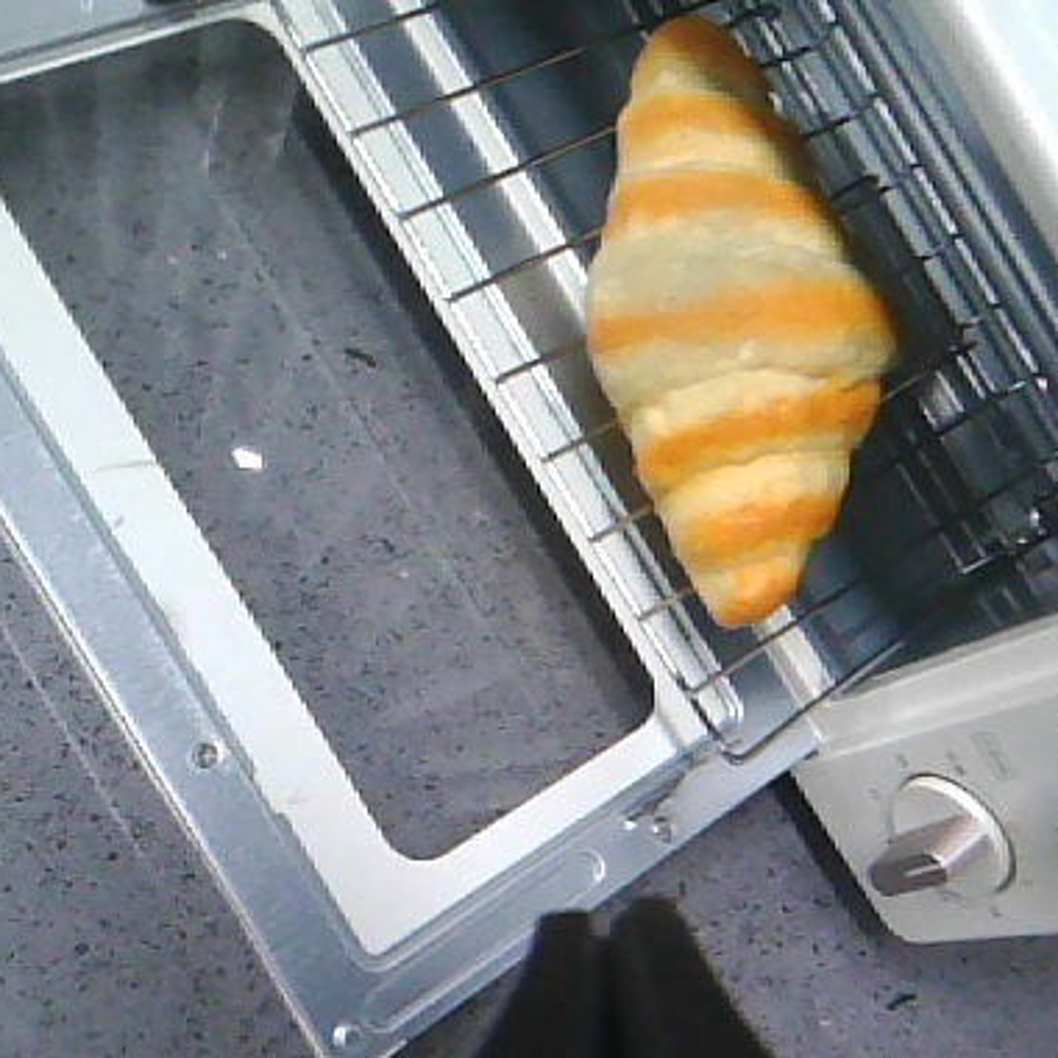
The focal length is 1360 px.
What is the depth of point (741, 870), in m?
0.412
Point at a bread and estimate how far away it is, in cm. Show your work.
Location: (736, 327)
Opposite edges: (624, 116), (829, 527)
Span in pixels = √((829 − 624)² + (527 − 116)²) = 459 px
True span ≈ 11.4 cm
Distance from the camera = focal length × true span / span in pixels = 1360 × 11.4 / 459 = 33.8 cm
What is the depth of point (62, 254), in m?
0.360
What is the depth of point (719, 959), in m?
0.402
